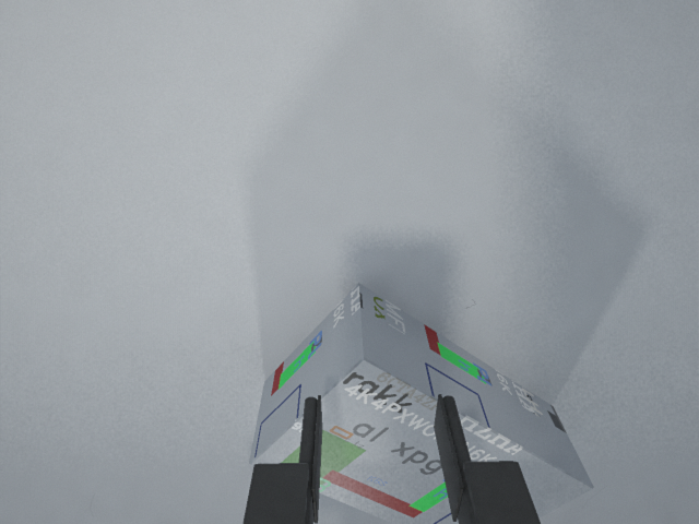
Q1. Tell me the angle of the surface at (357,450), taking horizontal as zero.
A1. 0°

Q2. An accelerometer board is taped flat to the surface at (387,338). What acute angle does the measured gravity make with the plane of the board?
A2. 0°

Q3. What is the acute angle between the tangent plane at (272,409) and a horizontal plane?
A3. 90°

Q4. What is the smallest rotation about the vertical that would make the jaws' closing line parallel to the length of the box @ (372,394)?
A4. 38°

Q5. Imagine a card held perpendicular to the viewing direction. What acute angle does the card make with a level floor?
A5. 32°

